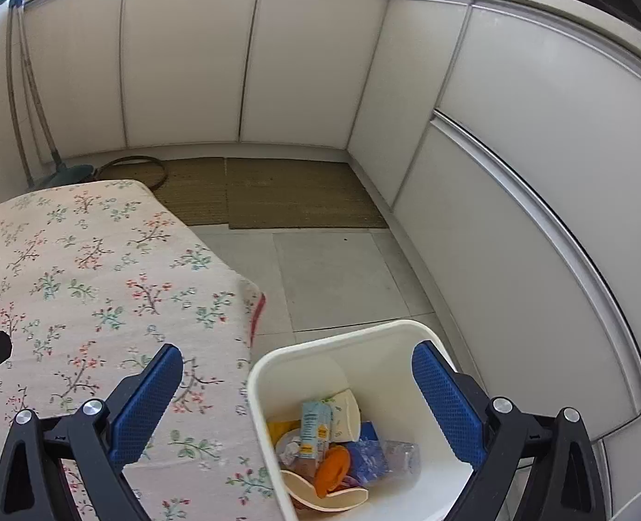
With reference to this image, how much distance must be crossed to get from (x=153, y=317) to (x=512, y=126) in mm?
611

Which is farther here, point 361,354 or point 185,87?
point 185,87

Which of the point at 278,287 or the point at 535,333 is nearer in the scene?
the point at 535,333

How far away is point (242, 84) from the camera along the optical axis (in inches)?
29.41

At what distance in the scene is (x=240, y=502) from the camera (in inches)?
6.16

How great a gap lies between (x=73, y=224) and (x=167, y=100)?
0.626 metres

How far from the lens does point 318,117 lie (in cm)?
90.8

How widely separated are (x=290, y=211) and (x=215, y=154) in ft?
1.261

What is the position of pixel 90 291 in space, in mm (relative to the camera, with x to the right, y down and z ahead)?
(-257, 34, 243)

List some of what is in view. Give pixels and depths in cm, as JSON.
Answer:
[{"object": "white bin", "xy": [396, 331], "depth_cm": 31.4}]

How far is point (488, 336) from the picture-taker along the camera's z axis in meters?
0.475

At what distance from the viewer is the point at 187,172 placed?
86.1 centimetres

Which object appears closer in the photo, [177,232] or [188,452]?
[188,452]

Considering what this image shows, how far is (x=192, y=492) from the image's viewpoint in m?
0.153

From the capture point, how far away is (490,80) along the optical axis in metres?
0.401

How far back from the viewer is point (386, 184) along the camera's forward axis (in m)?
0.807

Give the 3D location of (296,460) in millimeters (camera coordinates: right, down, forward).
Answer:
(-28, 282, 332)

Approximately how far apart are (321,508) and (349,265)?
22.30 inches
